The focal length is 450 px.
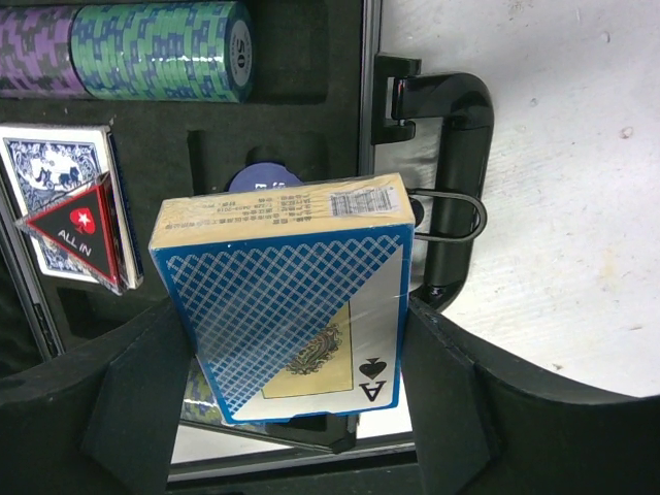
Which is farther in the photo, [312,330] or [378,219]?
[312,330]

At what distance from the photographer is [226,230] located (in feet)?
0.363

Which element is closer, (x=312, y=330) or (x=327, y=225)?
(x=327, y=225)

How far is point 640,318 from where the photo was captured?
0.269 metres

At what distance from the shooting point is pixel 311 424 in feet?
0.960

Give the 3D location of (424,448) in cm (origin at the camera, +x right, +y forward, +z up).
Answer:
(2.4, 11.3, -5.0)

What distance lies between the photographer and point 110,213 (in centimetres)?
22.4

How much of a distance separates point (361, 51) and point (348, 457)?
0.331m

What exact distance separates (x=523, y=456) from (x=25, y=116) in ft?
0.838

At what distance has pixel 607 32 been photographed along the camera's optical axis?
20.6 cm

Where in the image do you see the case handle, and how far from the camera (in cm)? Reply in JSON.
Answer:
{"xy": [450, 175], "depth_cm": 22.6}

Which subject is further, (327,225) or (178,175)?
(178,175)

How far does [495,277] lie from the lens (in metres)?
0.273

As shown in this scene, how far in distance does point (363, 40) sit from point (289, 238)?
106mm

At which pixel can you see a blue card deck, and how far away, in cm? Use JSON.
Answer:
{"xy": [288, 299], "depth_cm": 12.2}

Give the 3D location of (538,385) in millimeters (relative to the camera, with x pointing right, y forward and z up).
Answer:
(35, 76, -23)

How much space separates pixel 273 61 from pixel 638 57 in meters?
0.166

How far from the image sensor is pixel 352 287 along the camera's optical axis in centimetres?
12.1

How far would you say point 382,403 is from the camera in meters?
0.161
